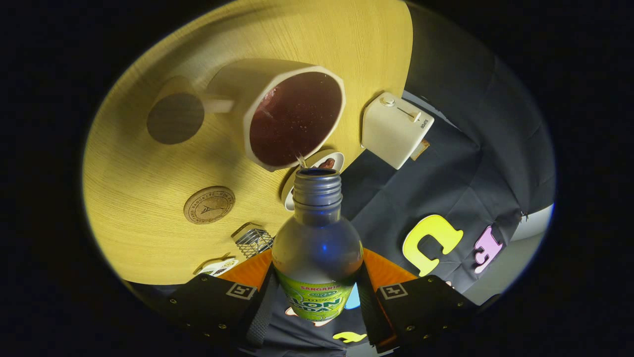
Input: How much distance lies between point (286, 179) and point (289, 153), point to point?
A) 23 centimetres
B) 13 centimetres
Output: A) 23 centimetres
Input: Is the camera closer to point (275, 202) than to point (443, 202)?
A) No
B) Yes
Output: B) Yes
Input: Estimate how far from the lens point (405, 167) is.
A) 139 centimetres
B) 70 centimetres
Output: B) 70 centimetres
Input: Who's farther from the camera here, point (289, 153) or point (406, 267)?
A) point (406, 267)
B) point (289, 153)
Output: A) point (406, 267)
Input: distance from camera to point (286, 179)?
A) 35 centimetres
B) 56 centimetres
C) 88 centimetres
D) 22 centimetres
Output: A) 35 centimetres
